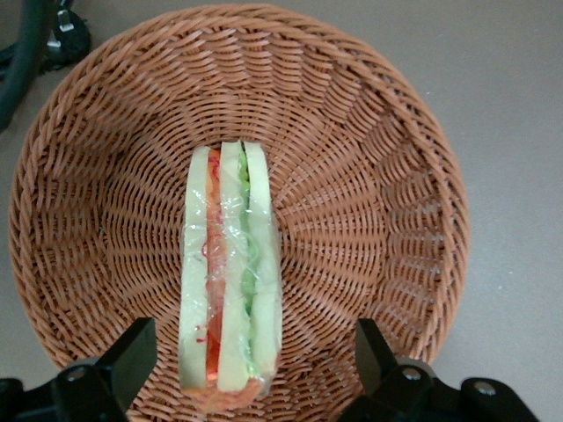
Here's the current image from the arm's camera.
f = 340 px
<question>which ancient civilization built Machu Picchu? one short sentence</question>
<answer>Machu Picchu was built by the Inca in the 15th century.</answer>
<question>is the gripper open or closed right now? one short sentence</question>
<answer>The gripper is open, with a wide gap between its two black fingers.</answer>
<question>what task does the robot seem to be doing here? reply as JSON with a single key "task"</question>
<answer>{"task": "picking up a wrapped sandwich from a wicker basket or placing it there"}</answer>
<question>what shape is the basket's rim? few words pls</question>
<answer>round, roughly circular</answer>
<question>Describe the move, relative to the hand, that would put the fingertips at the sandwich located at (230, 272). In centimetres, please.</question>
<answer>1.4 centimetres to the left, 2.3 centimetres up, 1.1 centimetres forward</answer>
